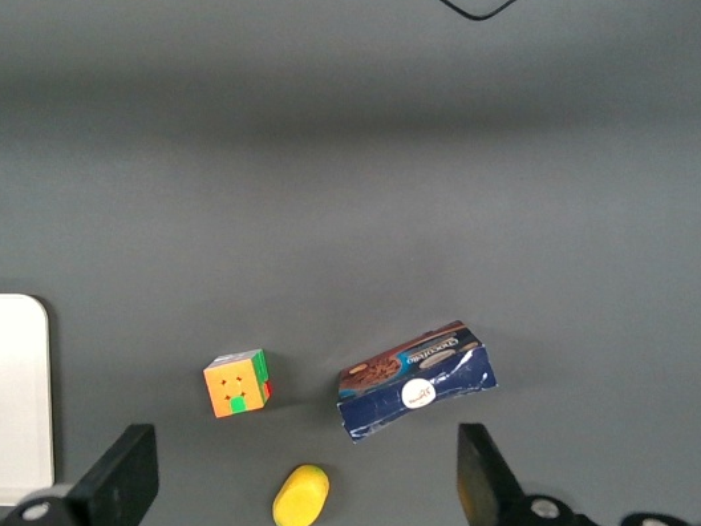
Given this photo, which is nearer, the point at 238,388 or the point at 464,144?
the point at 238,388

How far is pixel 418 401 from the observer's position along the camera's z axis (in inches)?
20.17

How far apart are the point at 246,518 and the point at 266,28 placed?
22.90 inches

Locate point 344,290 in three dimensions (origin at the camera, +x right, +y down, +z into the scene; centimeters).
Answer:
(-0.7, 3.2, 62.3)

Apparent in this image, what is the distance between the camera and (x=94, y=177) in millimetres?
613

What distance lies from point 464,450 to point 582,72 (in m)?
0.59

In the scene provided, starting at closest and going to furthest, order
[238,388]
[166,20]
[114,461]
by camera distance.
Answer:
[114,461], [238,388], [166,20]

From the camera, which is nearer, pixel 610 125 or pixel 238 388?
pixel 238 388

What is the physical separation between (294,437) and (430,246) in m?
0.28

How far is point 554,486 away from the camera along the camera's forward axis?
0.65m

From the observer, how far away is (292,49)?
60.6cm

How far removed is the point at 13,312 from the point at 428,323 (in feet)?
1.61

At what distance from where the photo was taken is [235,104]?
0.61 metres

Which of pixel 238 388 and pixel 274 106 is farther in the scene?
pixel 274 106

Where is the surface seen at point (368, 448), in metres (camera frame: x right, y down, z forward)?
(0.021, 0.221, 0.633)

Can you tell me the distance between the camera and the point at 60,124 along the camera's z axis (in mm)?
609

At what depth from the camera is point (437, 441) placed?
63.5cm

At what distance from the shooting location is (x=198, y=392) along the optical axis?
629mm

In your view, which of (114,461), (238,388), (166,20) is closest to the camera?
(114,461)

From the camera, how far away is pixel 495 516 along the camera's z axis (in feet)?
0.35

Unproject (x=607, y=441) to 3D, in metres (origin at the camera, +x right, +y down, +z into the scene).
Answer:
(0.302, 0.210, 0.638)

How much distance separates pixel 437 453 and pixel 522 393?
12.3 cm

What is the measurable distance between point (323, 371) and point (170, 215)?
258 mm
